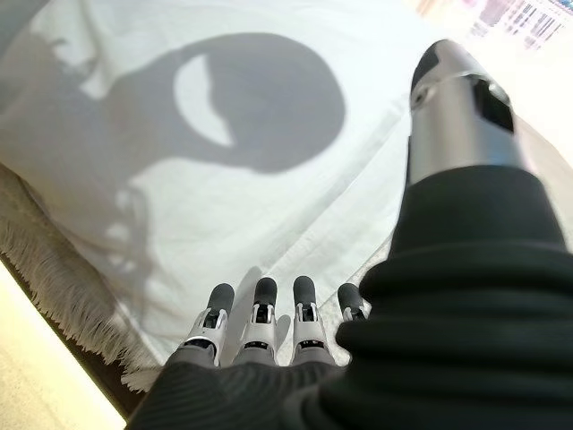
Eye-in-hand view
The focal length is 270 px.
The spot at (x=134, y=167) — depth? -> 21.7 cm
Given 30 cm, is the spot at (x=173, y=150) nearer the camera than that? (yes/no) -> yes
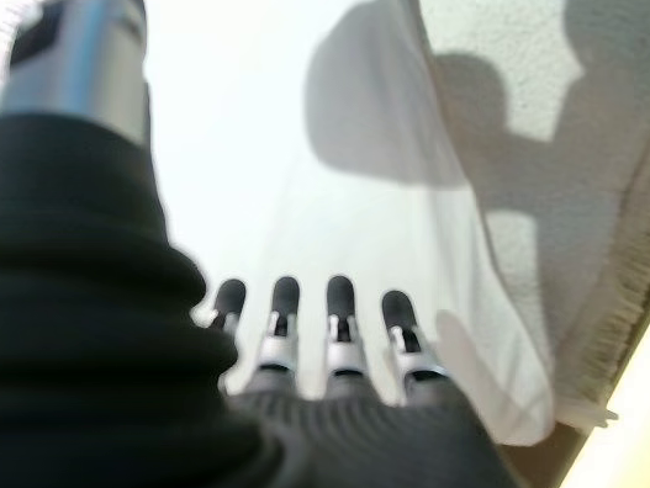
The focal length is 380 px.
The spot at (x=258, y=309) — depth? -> 34.1 cm
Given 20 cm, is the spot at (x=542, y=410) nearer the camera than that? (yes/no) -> no
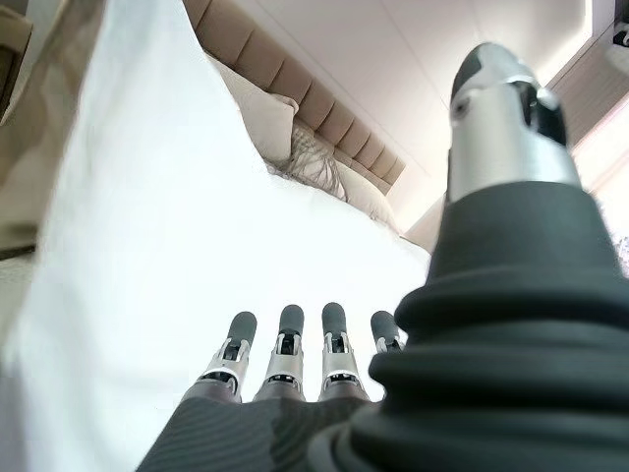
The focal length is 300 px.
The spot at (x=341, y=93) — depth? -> 182.0 cm
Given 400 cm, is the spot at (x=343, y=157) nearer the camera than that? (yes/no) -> yes
